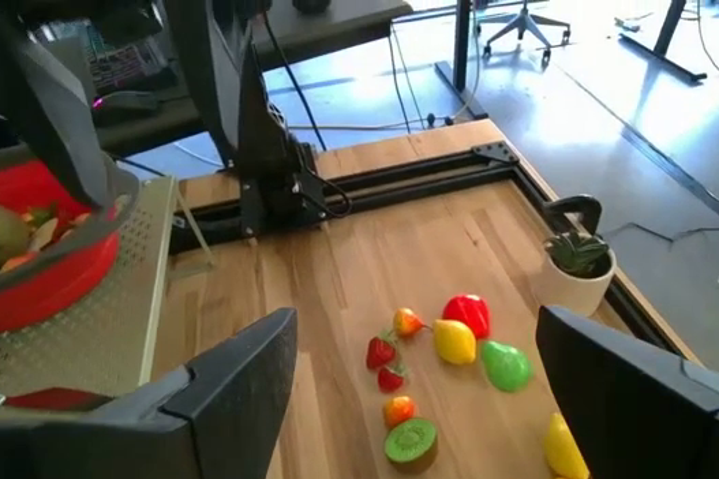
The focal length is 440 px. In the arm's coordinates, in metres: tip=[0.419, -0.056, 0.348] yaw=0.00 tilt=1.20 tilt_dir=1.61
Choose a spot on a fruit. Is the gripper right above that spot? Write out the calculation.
Fruit: pixel (412, 438)
Spot straight below the gripper: below the picture
Offset right in the picture ≈ -0.017 m
Offset up in the picture ≈ 0.115 m
Picture right, in the arm's axes = (cos(yaw), sin(yaw)) = (cos(0.00), sin(0.00)) = (1.000, 0.000)
Picture up, in the arm's axes = (-sin(yaw), cos(yaw)) = (0.000, 1.000)
Move = offset right × picture right + offset up × picture up = -0.017 × (1.000, 0.000) + 0.115 × (0.000, 1.000) = (-0.017, 0.115) m
New position = tip + move = (0.419, -0.056) + (-0.017, 0.115) = (0.402, 0.059) m
Distance to move = √((-0.017)² + 0.115²) = 0.116 m
Lined up (within 0.02 m)? 0.116 ≥ 0.02, so no
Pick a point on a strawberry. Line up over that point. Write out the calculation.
Strawberry: pixel (382, 345)
Spot straight below the gripper: below the picture
Offset right in the picture ≈ -0.045 m
Offset up in the picture ≈ 0.218 m
Picture right, in the arm's axes = (cos(yaw), sin(yaw)) = (cos(0.00), sin(0.00)) = (1.000, 0.000)
Picture up, in the arm's axes = (-sin(yaw), cos(yaw)) = (0.000, 1.000)
Move = offset right × picture right + offset up × picture up = -0.045 × (1.000, 0.000) + 0.218 × (0.000, 1.000) = (-0.045, 0.218) m
New position = tip + move = (0.419, -0.056) + (-0.045, 0.218) = (0.374, 0.162) m
Distance to move = √((-0.045)² + 0.218²) = 0.223 m
Lined up to begin with (within 0.02 m)? 0.223 ≥ 0.02, so no
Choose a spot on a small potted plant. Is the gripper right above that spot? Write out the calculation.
Small potted plant: pixel (570, 284)
Spot straight below the gripper: below the picture
Offset right in the picture ≈ 0.164 m
Offset up in the picture ≈ 0.261 m
Picture right, in the arm's axes = (cos(yaw), sin(yaw)) = (cos(0.00), sin(0.00)) = (1.000, 0.000)
Picture up, in the arm's axes = (-sin(yaw), cos(yaw)) = (0.000, 1.000)
Move = offset right × picture right + offset up × picture up = 0.164 × (1.000, 0.000) + 0.261 × (0.000, 1.000) = (0.164, 0.261) m
New position = tip + move = (0.419, -0.056) + (0.164, 0.261) = (0.583, 0.205) m
Distance to move = √(0.164² + 0.261²) = 0.308 m
Lined up (within 0.02 m)? 0.308 ≥ 0.02, so no
